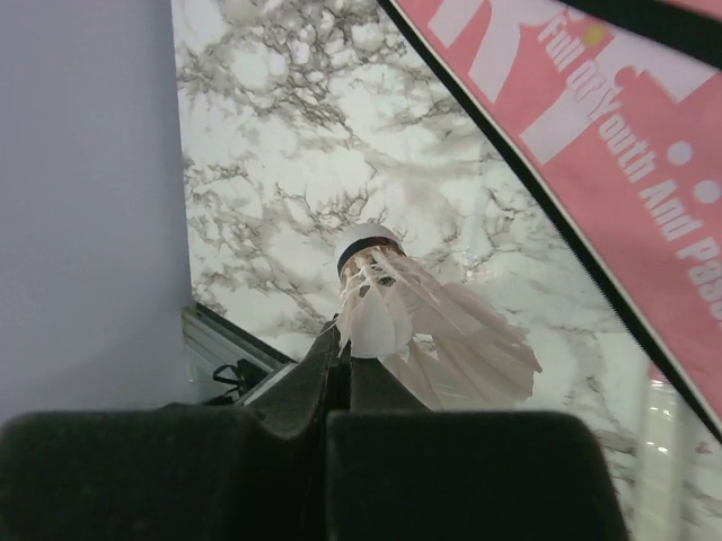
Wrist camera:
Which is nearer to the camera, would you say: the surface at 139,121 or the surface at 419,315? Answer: surface at 419,315
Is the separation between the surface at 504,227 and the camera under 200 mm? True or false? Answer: false
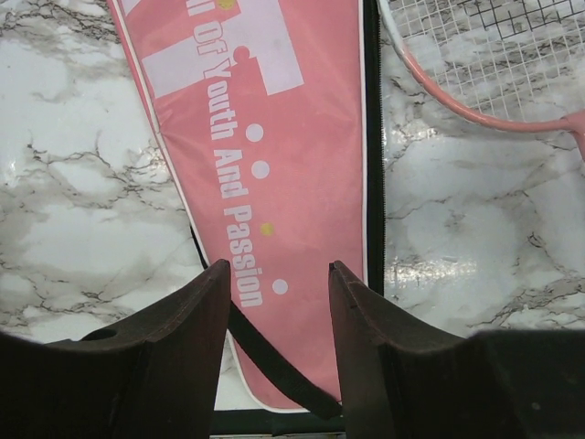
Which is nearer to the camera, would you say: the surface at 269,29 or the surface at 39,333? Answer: surface at 269,29
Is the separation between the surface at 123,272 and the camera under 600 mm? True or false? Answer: true
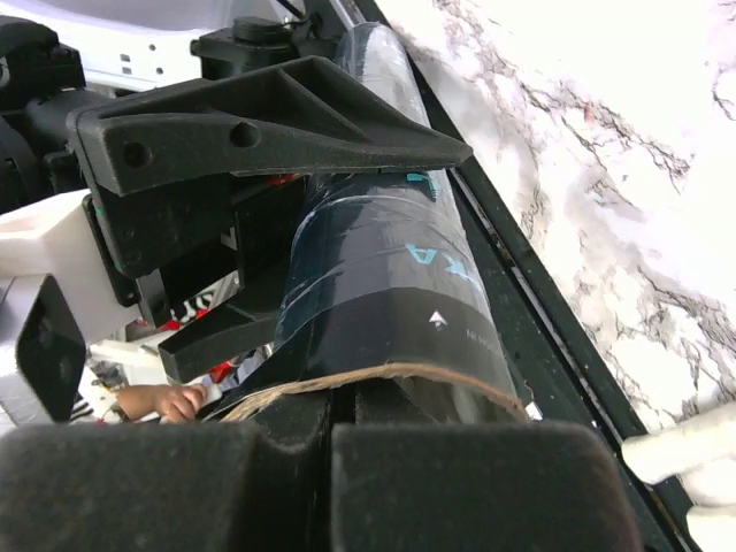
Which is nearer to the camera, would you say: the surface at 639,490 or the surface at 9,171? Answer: surface at 9,171
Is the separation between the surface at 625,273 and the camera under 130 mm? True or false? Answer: false
